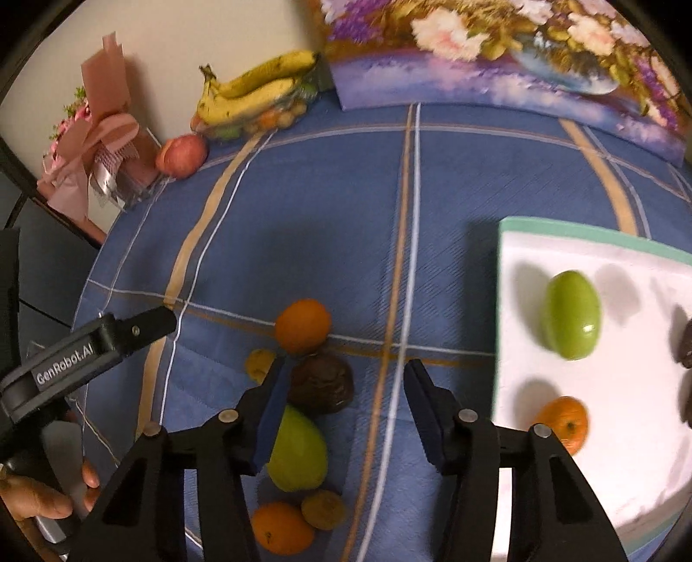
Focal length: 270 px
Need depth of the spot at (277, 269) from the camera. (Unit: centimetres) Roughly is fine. The depth is 21 cm.
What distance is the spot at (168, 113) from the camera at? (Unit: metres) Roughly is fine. Estimated at 0.37 m.
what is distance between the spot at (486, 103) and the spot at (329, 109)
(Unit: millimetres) ~213 mm
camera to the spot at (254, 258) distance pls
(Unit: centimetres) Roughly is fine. 22 cm or so.
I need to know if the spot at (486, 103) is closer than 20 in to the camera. Yes
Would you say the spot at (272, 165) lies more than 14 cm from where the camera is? Yes
